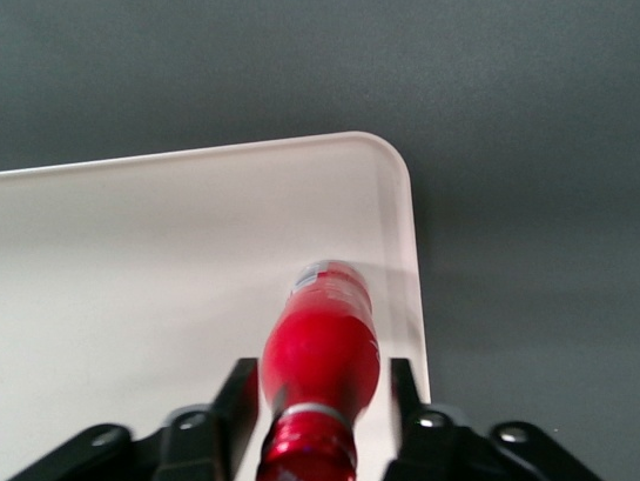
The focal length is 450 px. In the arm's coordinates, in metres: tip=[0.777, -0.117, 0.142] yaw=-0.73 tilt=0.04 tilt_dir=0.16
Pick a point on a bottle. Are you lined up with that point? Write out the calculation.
Bottle: at (321, 356)
Where the gripper would land: (317, 380)
Error right in the image ≈ 0.001 m
Error up in the image ≈ 0.008 m
Image right, in the arm's axes = (cos(yaw), sin(yaw)) = (cos(-0.73), sin(-0.73)) = (0.745, -0.667)
Image up, in the arm's axes = (-sin(yaw), cos(yaw)) = (0.667, 0.745)
Move = error right × image right + error up × image up = 0.001 × (0.745, -0.667) + 0.008 × (0.667, 0.745) = (0.006, 0.005) m
Goal = tip + move = (0.777, -0.117) + (0.006, 0.005) = (0.783, -0.112) m
Length of the move = √(0.006² + 0.005²) = 0.008 m
Lined up (within 0.02 m)? 0.008 < 0.02, so yes
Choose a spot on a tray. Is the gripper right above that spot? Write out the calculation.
Tray: at (122, 278)
Where the gripper would land: (317, 380)
Error right in the image ≈ -0.132 m
Error up in the image ≈ 0.008 m
Image right, in the arm's axes = (cos(yaw), sin(yaw)) = (cos(-0.73), sin(-0.73)) = (0.745, -0.667)
Image up, in the arm's axes = (-sin(yaw), cos(yaw)) = (0.667, 0.745)
Move = error right × image right + error up × image up = -0.132 × (0.745, -0.667) + 0.008 × (0.667, 0.745) = (-0.093, 0.094) m
Goal = tip + move = (0.777, -0.117) + (-0.093, 0.094) = (0.684, -0.023) m
Length of the move = √((-0.093)² + 0.094²) = 0.132 m
Lined up (within 0.02 m)? 0.132 ≥ 0.02, so no
